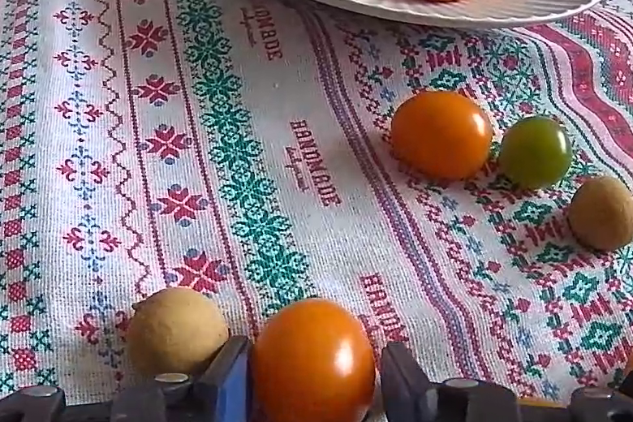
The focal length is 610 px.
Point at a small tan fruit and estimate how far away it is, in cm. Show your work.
Location: (178, 327)
Edge pixels: (127, 332), (228, 330)
Size in pixels = √((228 - 127)² + (332 - 330)²) = 101 px
Actual size ≈ 2.6 cm
Depth = focal length · actual size / size in pixels = 610 · 2.6 / 101 = 15.7 cm
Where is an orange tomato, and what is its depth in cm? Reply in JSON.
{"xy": [314, 356], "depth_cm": 14.1}
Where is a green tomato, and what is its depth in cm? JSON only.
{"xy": [535, 155], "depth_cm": 20.3}
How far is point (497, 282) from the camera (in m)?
0.19
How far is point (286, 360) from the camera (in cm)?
14.2
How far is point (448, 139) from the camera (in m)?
0.20
